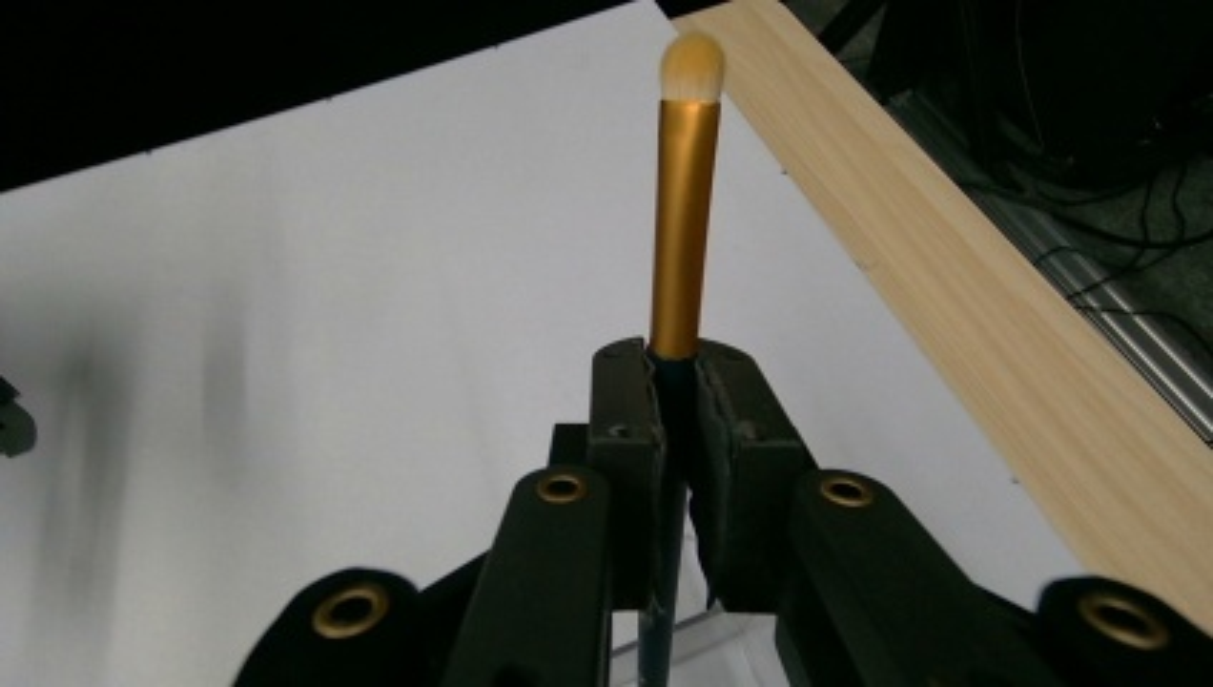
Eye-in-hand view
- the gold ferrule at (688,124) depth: 8 cm
